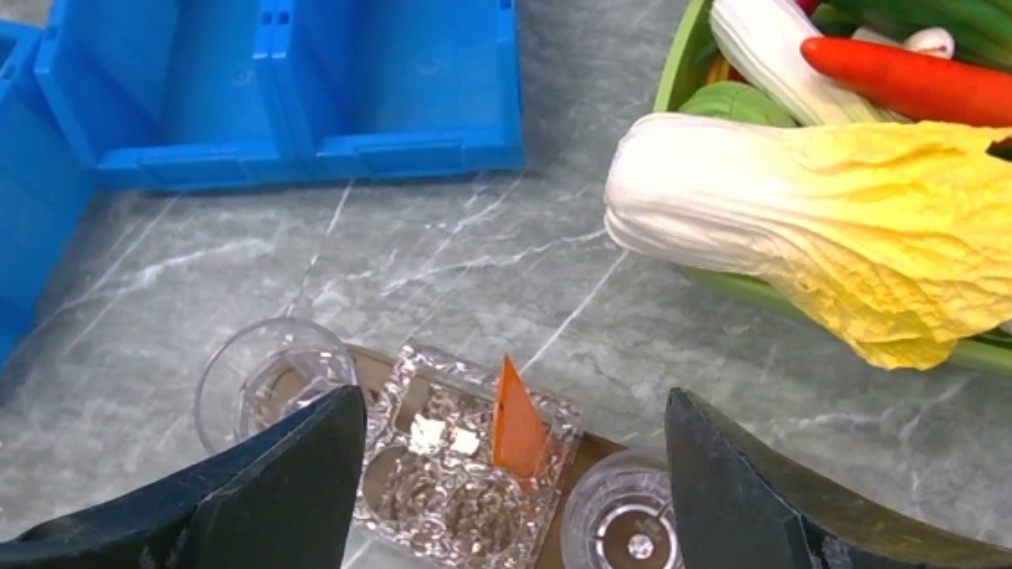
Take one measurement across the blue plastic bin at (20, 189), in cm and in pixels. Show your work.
Real span ≈ 21.0 cm
Edges: (19, 26), (19, 337)
Span in the image = 337 − 26 = 311 px
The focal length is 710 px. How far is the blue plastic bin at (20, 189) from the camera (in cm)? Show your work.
Distance = focal length × real span / span in the image = 710 × 21.0 / 311 = 47.9 cm
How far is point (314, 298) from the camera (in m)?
0.501
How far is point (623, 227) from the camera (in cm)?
37.9
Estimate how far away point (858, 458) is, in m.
0.445
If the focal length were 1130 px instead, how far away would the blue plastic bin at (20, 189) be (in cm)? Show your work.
Distance = focal length × real span / span in the image = 1130 × 21.0 / 311 = 76.3 cm
